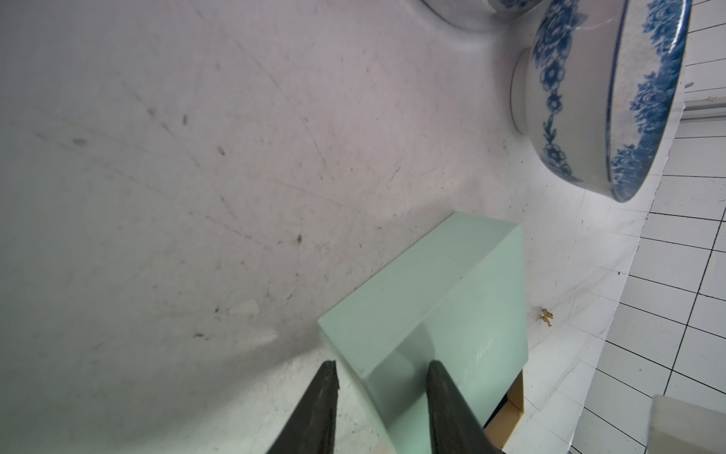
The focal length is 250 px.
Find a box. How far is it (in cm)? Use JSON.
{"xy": [432, 282], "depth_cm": 9.8}
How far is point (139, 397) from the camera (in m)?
0.073
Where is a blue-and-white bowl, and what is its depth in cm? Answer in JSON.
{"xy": [588, 99], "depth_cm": 9.8}
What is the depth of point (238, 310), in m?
0.084
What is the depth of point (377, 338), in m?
0.084
